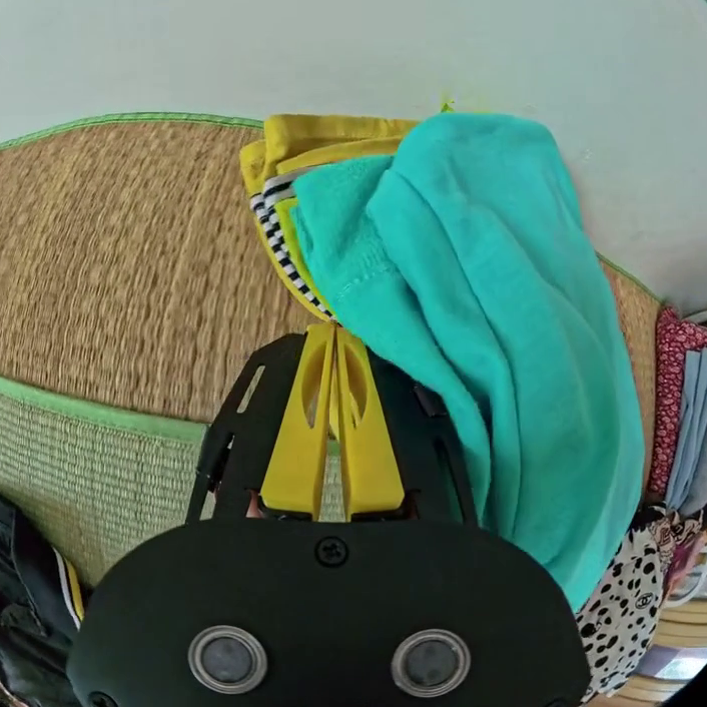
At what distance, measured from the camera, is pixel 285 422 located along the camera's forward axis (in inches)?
3.00

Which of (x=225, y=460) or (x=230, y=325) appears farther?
(x=230, y=325)

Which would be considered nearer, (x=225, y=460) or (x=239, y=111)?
(x=225, y=460)

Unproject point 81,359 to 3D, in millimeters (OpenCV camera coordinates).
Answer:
(-177, 7, 129)

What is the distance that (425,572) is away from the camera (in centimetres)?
4.5

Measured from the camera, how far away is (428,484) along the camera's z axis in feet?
0.215

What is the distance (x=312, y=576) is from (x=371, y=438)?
0.039 meters

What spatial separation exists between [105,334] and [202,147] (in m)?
0.162

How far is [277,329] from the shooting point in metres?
0.171

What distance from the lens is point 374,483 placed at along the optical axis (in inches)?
2.59

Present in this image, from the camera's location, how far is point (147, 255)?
0.148 meters

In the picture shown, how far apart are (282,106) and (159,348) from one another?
0.221 m

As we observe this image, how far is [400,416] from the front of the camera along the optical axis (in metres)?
0.080

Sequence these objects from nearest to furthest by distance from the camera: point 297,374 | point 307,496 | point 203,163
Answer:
point 307,496, point 297,374, point 203,163

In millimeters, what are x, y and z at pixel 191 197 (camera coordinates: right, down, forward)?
(-115, -111, 160)

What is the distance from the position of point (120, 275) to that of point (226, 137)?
140mm

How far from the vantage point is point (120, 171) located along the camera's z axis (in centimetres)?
14.2

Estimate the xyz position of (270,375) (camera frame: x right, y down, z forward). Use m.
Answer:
(-0.026, 0.007, 0.087)

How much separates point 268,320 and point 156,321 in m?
0.073

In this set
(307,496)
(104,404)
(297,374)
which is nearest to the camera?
(307,496)

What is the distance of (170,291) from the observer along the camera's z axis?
15.2cm

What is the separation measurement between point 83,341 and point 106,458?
7.7 cm

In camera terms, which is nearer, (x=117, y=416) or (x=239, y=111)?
(x=117, y=416)
